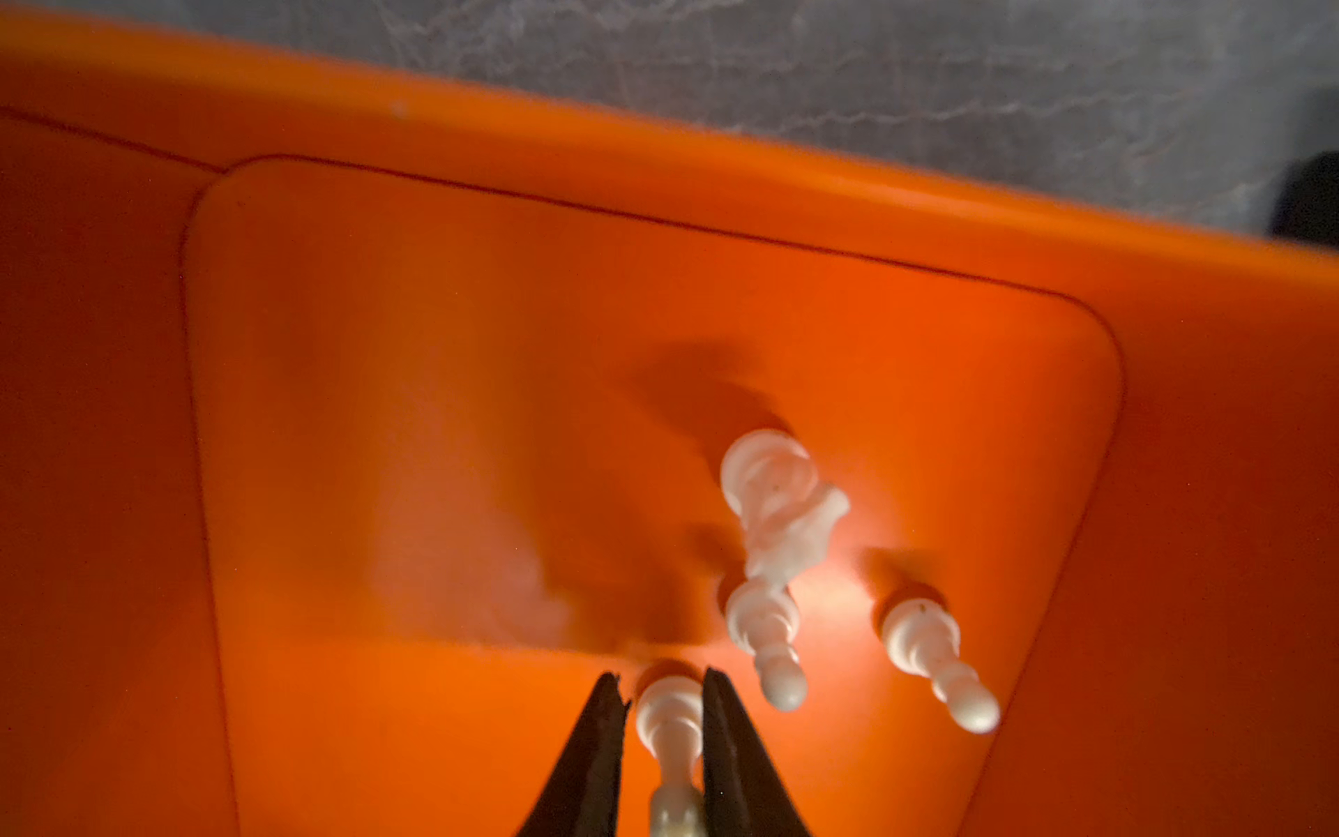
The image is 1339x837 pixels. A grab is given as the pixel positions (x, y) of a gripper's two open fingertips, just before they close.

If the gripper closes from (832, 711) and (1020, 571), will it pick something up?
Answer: Yes

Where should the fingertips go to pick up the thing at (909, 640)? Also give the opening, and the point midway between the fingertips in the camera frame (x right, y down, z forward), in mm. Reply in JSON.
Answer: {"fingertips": [[906, 518], [939, 746]], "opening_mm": 56, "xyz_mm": [56, 43, 100]}

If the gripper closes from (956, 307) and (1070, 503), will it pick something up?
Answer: No

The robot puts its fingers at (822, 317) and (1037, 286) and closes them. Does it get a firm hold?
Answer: No

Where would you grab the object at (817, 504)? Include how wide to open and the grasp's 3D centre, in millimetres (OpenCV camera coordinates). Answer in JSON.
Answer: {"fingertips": [[734, 343], [792, 605]], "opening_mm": 51, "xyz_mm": [19, 10, 89]}

